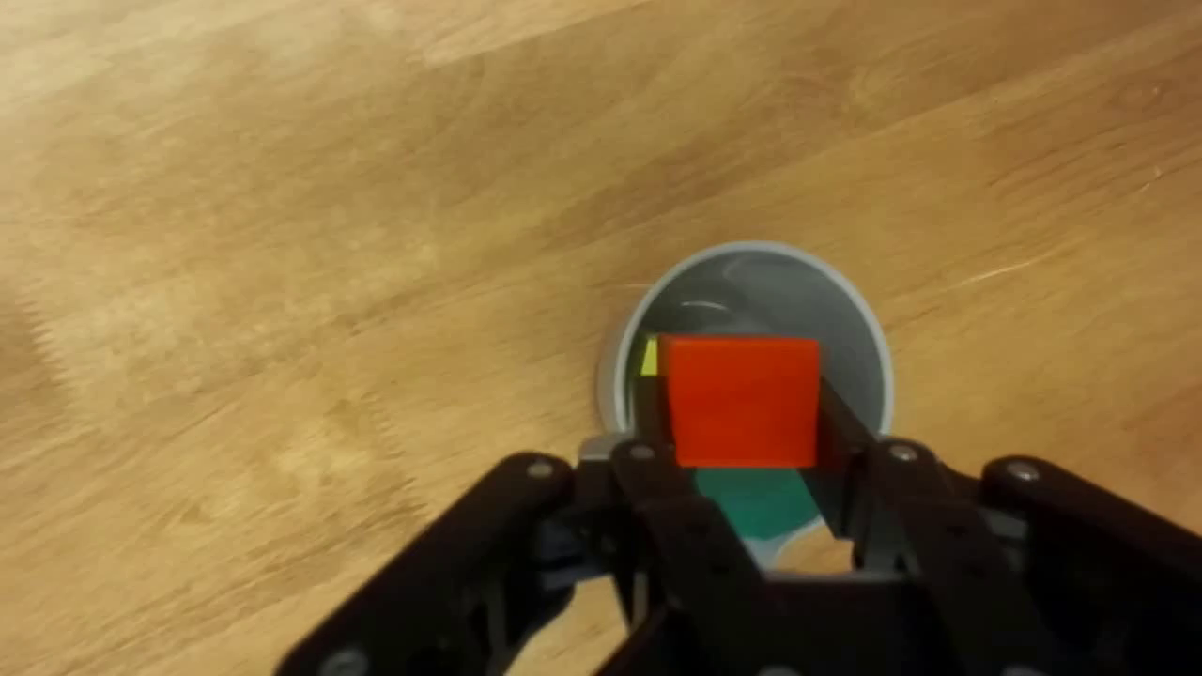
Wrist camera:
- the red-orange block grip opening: 35 millimeters
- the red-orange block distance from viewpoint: 156 millimeters
